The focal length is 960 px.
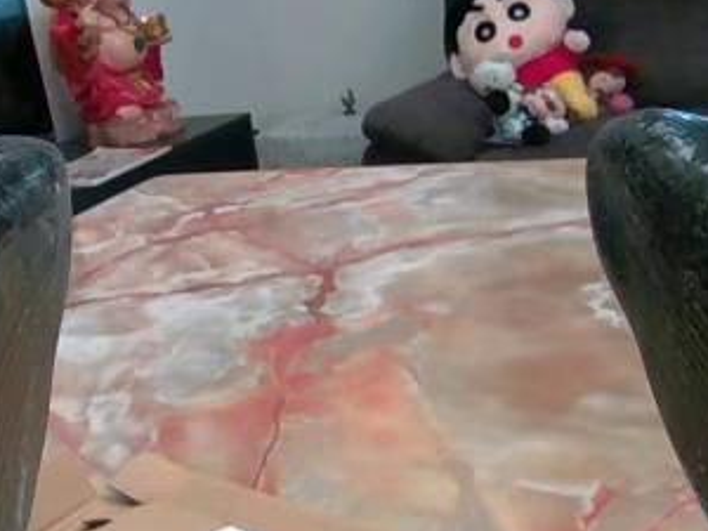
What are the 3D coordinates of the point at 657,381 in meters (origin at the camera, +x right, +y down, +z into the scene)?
(0.028, 0.011, 0.094)

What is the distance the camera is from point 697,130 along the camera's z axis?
9.0 centimetres

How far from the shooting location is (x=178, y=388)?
538 mm

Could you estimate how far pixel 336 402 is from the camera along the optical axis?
0.50 metres

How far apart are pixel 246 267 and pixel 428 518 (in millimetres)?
372

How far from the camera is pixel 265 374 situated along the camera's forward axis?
0.54 m

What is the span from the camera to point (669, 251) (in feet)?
0.27

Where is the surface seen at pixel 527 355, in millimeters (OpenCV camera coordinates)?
(90, 47, 518)

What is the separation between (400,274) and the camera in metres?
0.67

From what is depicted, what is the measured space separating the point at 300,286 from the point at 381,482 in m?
0.27

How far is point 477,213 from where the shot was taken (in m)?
0.78

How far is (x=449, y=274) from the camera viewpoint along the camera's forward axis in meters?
0.66

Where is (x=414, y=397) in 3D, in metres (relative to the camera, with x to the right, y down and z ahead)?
(0.030, 0.067, 0.492)

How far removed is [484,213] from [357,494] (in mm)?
410

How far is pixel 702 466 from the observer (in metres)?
0.09

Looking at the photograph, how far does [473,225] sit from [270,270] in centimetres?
16.1
